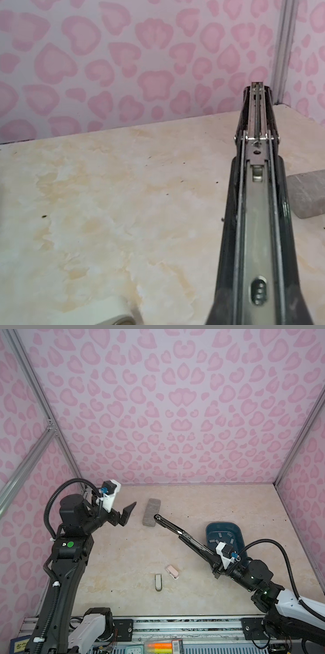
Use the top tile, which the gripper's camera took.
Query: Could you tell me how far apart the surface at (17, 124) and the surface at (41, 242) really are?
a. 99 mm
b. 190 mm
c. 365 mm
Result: c
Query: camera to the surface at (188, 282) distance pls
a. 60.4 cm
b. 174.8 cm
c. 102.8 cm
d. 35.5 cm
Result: d
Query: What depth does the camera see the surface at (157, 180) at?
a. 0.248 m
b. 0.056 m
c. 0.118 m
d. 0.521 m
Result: d
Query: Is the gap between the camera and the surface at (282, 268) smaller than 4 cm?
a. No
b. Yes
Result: a
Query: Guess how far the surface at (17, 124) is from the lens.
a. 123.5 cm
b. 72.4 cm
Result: b
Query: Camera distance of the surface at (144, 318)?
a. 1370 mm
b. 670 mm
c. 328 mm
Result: c
